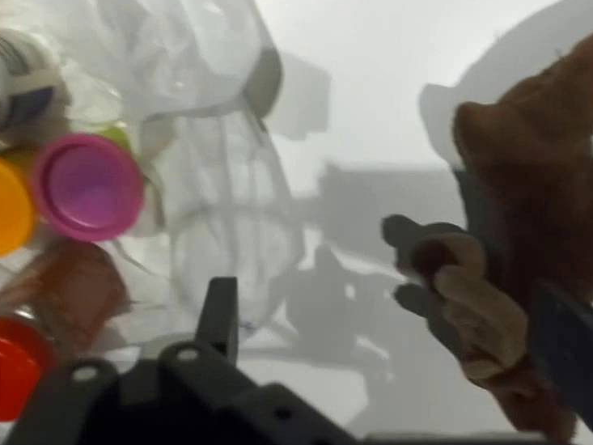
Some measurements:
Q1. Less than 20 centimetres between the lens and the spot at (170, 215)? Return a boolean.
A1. false

